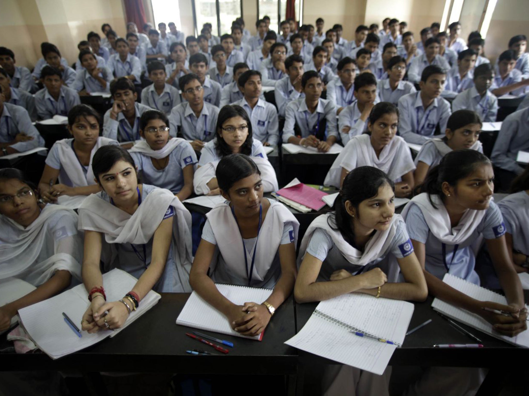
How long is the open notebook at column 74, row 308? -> 15.6 inches, roughly.
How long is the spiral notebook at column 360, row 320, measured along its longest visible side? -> Somewhere around 14.2 inches.
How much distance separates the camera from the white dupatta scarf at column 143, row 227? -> Maybe 57.1 inches.
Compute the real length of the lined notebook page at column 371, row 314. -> close to 11.0 inches
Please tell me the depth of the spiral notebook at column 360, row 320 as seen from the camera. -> Close to 42.1 inches.
